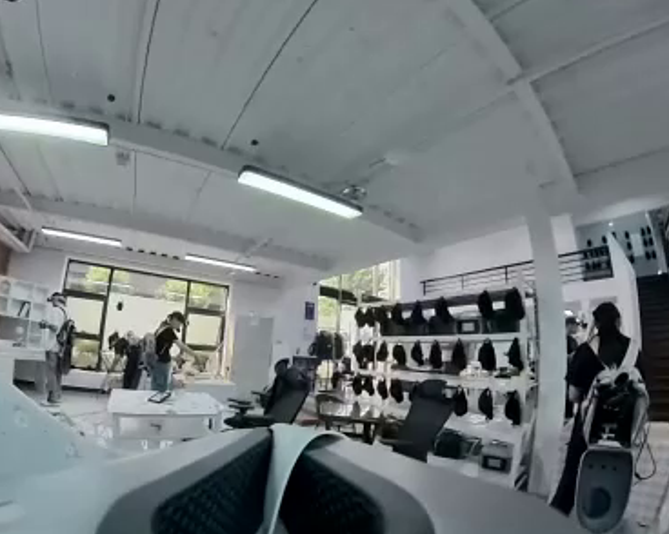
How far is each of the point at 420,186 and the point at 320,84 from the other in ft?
4.97

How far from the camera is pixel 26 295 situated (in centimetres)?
285.7

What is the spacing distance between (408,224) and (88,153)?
12.223 feet

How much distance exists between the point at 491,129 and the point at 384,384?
8.808 ft

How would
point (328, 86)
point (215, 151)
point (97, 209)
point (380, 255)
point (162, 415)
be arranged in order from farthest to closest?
point (380, 255)
point (97, 209)
point (215, 151)
point (328, 86)
point (162, 415)

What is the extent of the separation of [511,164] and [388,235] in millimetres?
1875

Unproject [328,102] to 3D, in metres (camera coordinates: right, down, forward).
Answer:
(-0.011, -1.148, 1.813)

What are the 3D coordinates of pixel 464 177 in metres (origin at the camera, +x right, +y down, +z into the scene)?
(1.271, -0.878, 2.610)

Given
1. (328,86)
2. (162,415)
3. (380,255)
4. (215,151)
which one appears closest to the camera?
(162,415)

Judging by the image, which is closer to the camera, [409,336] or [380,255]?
[409,336]

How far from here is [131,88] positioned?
56.27 inches

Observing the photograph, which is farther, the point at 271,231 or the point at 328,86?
the point at 271,231

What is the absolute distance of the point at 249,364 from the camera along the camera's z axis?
5292 mm

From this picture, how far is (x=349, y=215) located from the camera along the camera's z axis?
8.697 feet

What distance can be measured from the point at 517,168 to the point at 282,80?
2168 millimetres

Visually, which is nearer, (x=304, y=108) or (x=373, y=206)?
(x=304, y=108)

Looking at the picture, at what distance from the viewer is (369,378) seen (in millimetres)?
3187

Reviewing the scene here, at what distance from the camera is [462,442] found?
2506 mm

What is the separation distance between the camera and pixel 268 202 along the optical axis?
3126mm

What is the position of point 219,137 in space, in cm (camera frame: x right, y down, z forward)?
(-90.5, -109.8, 204.5)

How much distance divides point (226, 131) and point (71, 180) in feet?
6.90

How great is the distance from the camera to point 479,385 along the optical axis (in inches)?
87.74

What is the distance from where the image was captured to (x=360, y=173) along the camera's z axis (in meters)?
2.61
